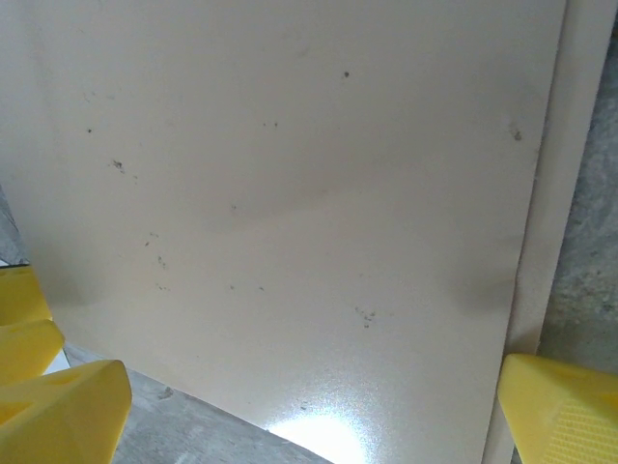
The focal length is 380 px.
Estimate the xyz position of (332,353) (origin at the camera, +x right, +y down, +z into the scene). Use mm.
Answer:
(7, 38, 120)

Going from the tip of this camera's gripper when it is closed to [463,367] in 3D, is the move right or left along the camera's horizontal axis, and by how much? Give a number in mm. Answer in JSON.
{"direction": "right", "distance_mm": 39}

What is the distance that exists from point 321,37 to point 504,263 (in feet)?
0.218

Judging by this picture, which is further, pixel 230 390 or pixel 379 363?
pixel 230 390

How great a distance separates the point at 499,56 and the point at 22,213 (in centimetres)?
23.0

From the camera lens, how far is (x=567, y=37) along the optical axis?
66mm

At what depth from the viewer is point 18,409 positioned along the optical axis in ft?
0.230

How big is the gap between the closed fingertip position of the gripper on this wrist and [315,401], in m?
0.046

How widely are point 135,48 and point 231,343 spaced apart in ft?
0.351

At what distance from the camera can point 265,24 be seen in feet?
0.304

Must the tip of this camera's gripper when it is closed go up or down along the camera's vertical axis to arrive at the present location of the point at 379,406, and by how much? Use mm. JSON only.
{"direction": "down", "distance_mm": 19}

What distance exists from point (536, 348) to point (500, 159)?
4.8cm

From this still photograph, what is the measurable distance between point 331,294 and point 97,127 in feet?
0.350

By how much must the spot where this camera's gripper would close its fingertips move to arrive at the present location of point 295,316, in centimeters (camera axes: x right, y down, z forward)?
(-0.6, -0.8, 2.9)

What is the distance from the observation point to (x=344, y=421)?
13.0 centimetres

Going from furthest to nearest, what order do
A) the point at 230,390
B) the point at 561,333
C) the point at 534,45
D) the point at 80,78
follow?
the point at 230,390 → the point at 80,78 → the point at 561,333 → the point at 534,45

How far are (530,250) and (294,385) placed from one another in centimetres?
9.2

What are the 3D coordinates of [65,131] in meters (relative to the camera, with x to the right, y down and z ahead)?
(-0.099, -0.040, 0.150)

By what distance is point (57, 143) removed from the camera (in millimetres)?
156

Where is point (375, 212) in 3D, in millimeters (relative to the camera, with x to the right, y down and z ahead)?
(16, -5, 95)

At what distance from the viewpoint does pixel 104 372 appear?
0.275ft

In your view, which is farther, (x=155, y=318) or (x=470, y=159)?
(x=155, y=318)

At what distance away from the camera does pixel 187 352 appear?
0.164m

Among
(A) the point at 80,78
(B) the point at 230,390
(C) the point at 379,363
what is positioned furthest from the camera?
(B) the point at 230,390

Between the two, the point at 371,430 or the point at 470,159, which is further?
the point at 371,430

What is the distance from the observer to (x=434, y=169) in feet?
0.276

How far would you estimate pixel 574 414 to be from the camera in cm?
6.9
